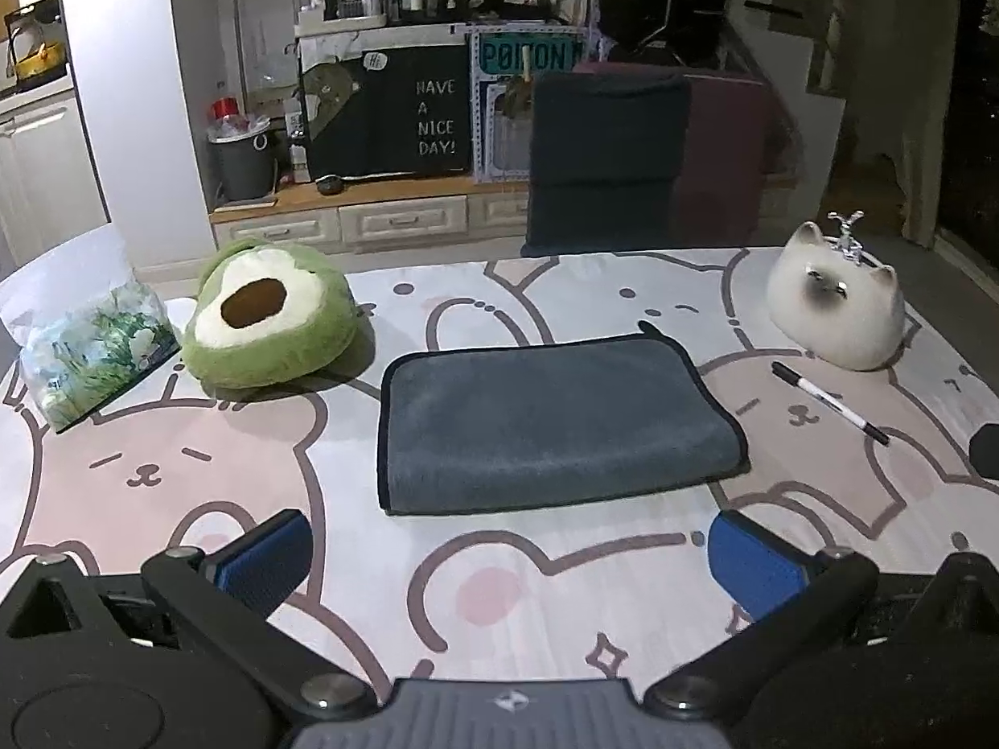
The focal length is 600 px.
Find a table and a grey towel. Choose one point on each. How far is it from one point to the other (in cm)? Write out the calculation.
Table: pixel (552, 561), depth ≈ 41.8 cm
Grey towel: pixel (552, 421), depth ≈ 50.6 cm
Difference across the image ≈ 9.5 cm
Depth difference = 50.6 − 41.8 = 8.8 cm
Straight-line distance = √(difference across the image² + depth difference²) = √(9.5² + 8.8²) = 12.9 cm
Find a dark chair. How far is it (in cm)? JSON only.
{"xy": [605, 162], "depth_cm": 128.7}
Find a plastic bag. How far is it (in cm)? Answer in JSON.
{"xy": [84, 343], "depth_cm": 50.0}
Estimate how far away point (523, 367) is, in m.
0.567
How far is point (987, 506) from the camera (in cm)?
43.4
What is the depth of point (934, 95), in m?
2.139
